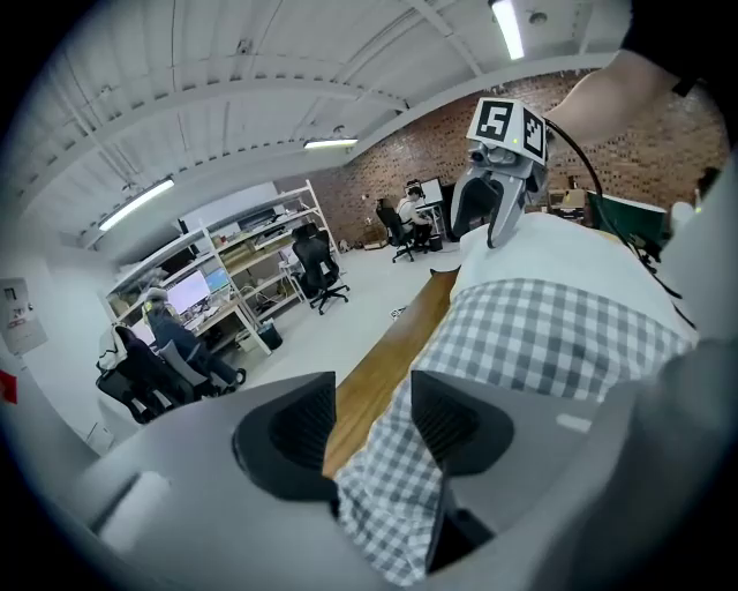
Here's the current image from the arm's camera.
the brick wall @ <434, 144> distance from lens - 2.5 m
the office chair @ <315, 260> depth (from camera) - 2.0 m
